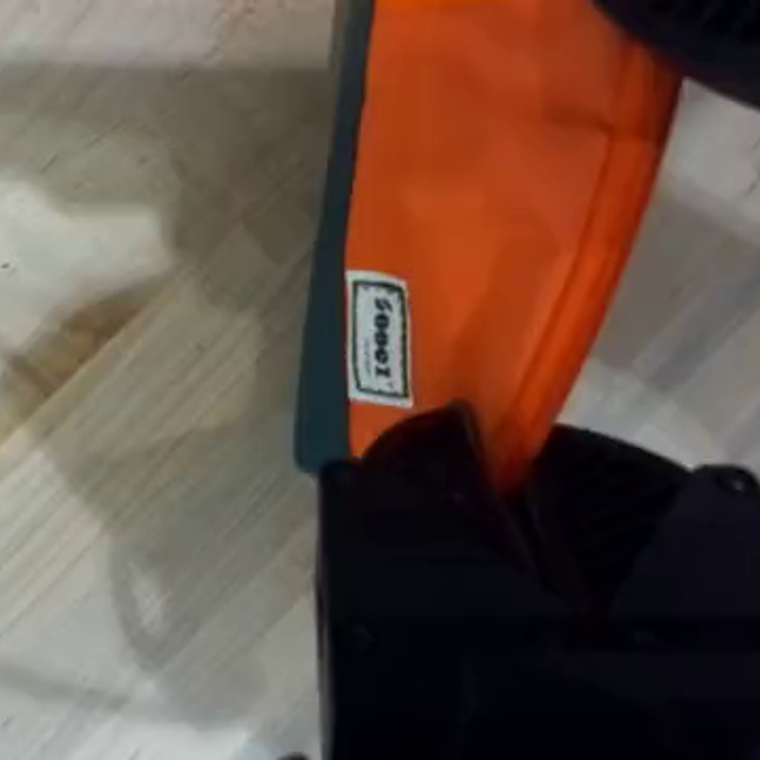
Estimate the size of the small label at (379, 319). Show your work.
True size: about 3.4 cm
Edges: (378, 272), (381, 403)
Size in the image = sqrt((381 - 378)^2 + (403 - 272)^2) = 131 px
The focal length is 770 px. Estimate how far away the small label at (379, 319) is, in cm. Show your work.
Depth = focal length * true size / size in the image = 770 * 3.4 / 131 = 20.0 cm
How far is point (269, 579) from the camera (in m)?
0.261
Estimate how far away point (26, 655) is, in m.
0.243
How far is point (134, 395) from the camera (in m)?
0.241
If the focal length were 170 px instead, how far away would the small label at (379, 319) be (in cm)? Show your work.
Depth = focal length * true size / size in the image = 170 * 3.4 / 131 = 4.4 cm
